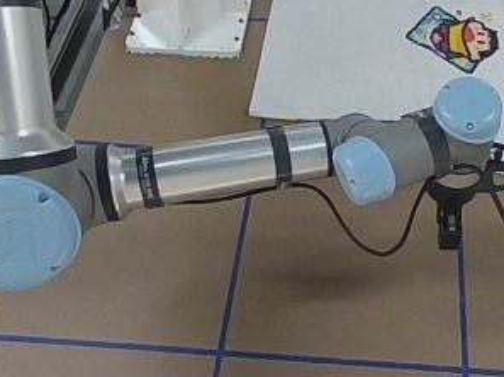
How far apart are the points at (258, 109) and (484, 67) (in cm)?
51.0
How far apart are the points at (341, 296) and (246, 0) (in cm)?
78.3
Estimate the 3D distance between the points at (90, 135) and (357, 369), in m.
0.718
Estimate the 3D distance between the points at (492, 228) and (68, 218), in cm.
78.6
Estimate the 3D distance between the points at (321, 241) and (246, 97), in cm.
38.9
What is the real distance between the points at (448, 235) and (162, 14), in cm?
93.8
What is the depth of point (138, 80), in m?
1.370
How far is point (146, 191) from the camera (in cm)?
75.6
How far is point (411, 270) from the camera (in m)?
1.106
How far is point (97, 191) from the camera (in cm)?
72.9
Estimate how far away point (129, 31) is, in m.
1.448
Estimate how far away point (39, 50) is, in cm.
59.8
